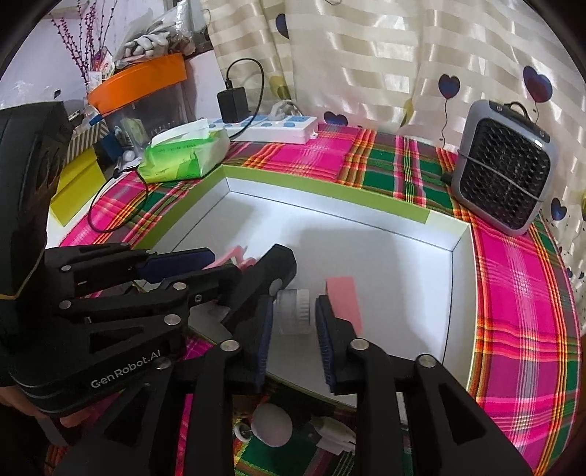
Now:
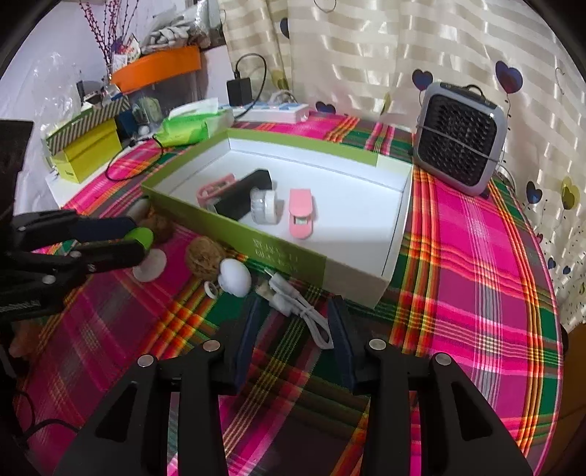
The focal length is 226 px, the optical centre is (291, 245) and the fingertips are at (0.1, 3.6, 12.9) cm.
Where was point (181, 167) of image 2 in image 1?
[173, 226]
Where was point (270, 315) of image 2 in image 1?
[317, 452]
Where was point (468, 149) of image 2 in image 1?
[517, 188]
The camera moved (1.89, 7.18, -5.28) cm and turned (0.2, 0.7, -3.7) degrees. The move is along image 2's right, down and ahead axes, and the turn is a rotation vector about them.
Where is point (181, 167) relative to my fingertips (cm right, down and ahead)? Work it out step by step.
Same point in image 1: (173, 226)
Lens distortion: too large to triangulate
Depth ≈ 23.2 cm
Right of the camera ≈ -13.0 cm
Down from the camera ≈ -9.2 cm
From the fingertips = (right, down, depth) − fingertips = (-13.0, -9.2, 23.2) − (0.1, 3.6, 12.9) = (-13.1, -12.8, 10.3) cm
Would the fingertips close on that exact spot? no
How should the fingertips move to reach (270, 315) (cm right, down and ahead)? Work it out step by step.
Same point in image 1: (317, 452)
Lens distortion: too large to triangulate
Depth ≈ 13.7 cm
Right of the camera ≈ -1.4 cm
Down from the camera ≈ 4.4 cm
From the fingertips = (right, down, depth) − fingertips = (-1.4, 4.4, 13.7) − (0.1, 3.6, 12.9) = (-1.5, 0.8, 0.8) cm
Would the fingertips close on that exact spot? maybe
